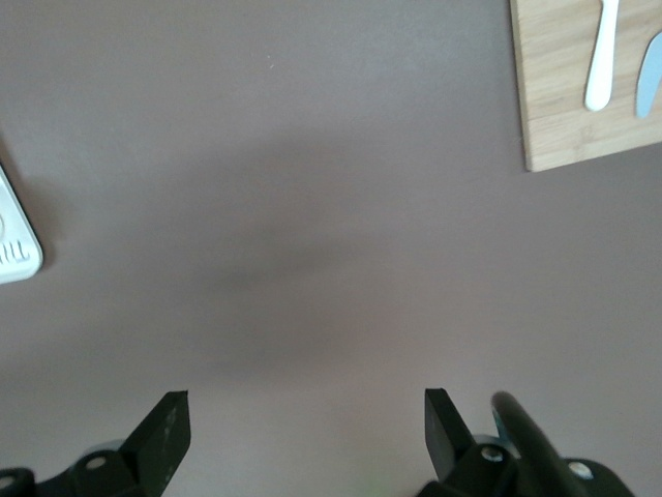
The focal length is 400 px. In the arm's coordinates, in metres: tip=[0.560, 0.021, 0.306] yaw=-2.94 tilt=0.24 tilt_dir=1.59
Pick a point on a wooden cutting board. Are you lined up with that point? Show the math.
Wooden cutting board: at (554, 31)
Going straight down, the gripper lands at: (332, 209)
Offset right in the image ≈ 0.215 m
Offset up in the image ≈ 0.176 m
Image right, in the arm's axes = (cos(yaw), sin(yaw)) = (cos(-2.94), sin(-2.94)) = (-0.980, -0.200)
Image up, in the arm's axes = (-sin(yaw), cos(yaw)) = (0.200, -0.980)
Move = offset right · image right + offset up · image up = 0.215 · (-0.980, -0.200) + 0.176 · (0.200, -0.980) = (-0.175, -0.215) m
Target = tip + move = (0.560, 0.021) + (-0.175, -0.215) = (0.385, -0.194) m
Distance to move = √((-0.175)² + (-0.215)²) = 0.277 m
Lined up (within 0.02 m)? 0.277 ≥ 0.02, so no
